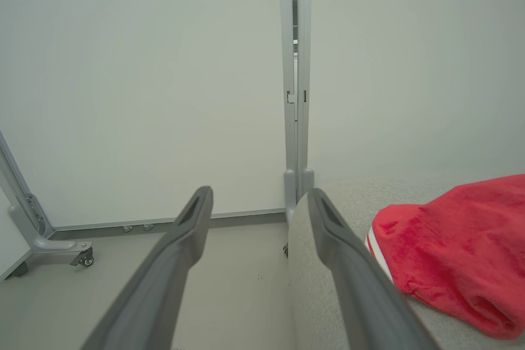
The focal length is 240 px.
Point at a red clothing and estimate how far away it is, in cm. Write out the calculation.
Pixel: (470, 244)
Endpoints: (467, 184), (467, 321)
Apparent size = 321 − 184 = 137 px
Real size ≈ 13.8 cm
Distance from the camera = focal length × real size / apparent size = 240 × 13.8 / 137 = 24.2 cm
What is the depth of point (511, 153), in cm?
82.1
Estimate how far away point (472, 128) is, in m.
0.782
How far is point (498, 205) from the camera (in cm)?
23.3
